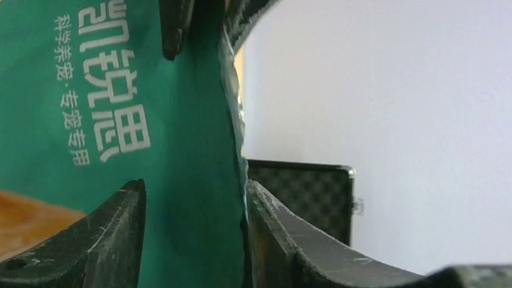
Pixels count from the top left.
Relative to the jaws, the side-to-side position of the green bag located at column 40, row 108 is 2.4 in left.
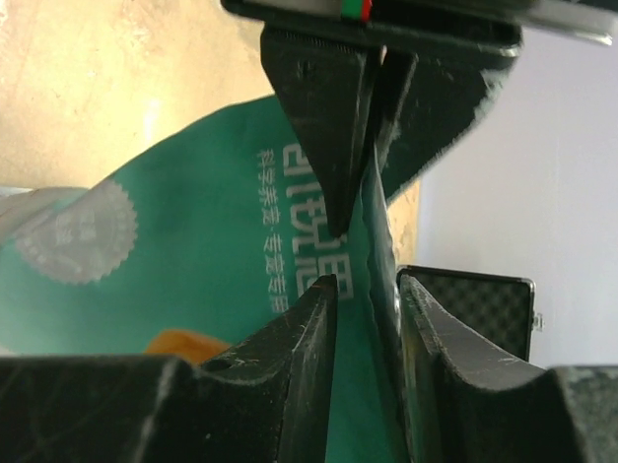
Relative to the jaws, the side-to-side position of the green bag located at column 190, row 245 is 2.6 in left.
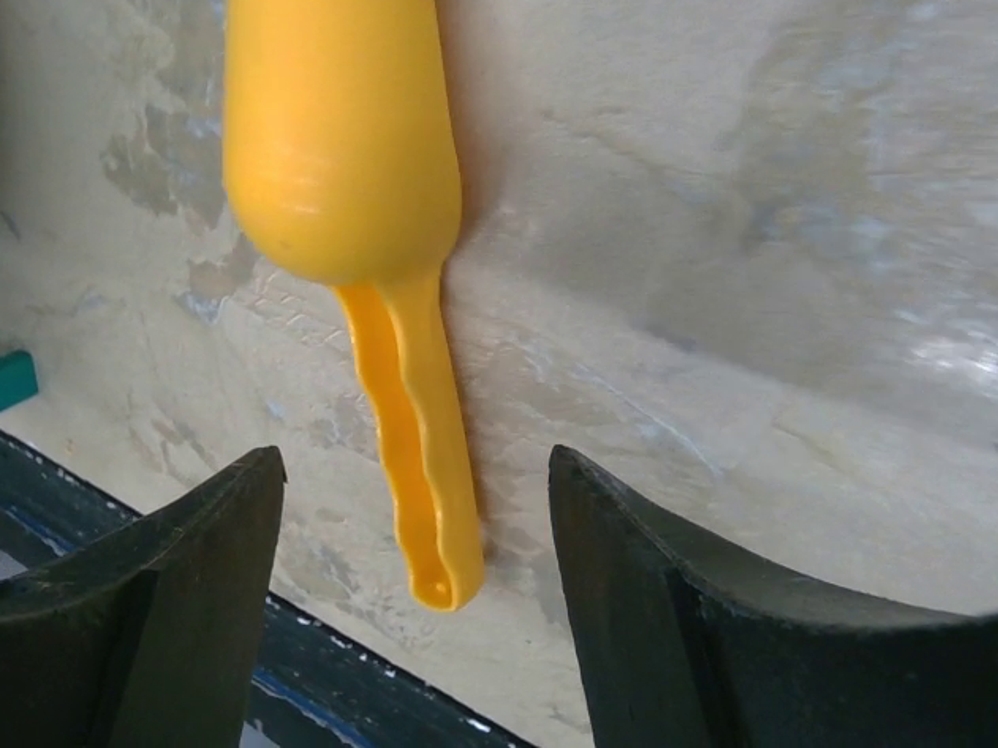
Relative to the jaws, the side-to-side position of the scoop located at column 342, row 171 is 0.6 in left.
